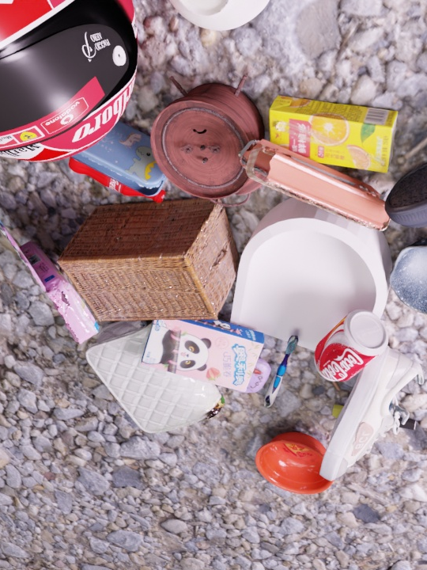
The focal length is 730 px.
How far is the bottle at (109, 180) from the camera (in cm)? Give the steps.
Edge pixels: (69, 166), (163, 199)
True size ≈ 12.4 cm
Size in pixels = √((163 − 69)² + (199 − 166)²) = 100 px
Depth = focal length × true size ÷ size in pixels = 730 × 12.4 ÷ 100 = 90.5 cm
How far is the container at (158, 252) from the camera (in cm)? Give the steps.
Edge pixels: (57, 260), (237, 260)
True size ≈ 22.8 cm
Size in pixels = 237 − 57 = 180 px
Depth = focal length × true size ÷ size in pixels = 730 × 22.8 ÷ 180 = 92.5 cm
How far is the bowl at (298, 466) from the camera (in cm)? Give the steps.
Edge pixels: (255, 459), (323, 459)
True size ≈ 11.0 cm
Size in pixels = 323 − 255 = 68 px
Depth = focal length × true size ÷ size in pixels = 730 × 11.0 ÷ 68 = 118.1 cm
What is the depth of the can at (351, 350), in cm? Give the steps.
Edge pixels: (318, 373), (381, 320)
True size ≈ 10.4 cm
Size in pixels = √((381 − 318)² + (373 − 320)²) = 82 px
Depth = focal length × true size ÷ size in pixels = 730 × 10.4 ÷ 82 = 92.6 cm
